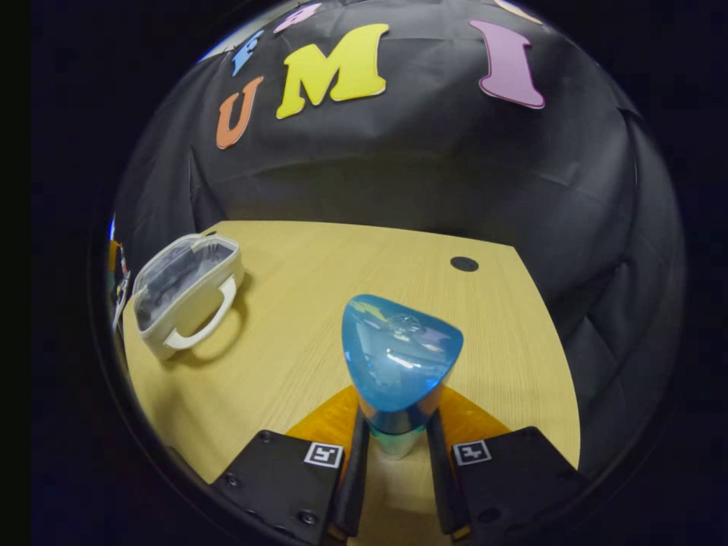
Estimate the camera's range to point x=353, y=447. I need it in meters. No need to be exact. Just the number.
0.08
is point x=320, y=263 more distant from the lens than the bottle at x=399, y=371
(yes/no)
yes
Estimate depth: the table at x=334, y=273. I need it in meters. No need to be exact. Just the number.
0.45
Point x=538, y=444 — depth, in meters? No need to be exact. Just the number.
0.05
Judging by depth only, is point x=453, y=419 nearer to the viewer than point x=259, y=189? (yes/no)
yes
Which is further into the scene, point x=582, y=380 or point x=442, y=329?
point x=582, y=380
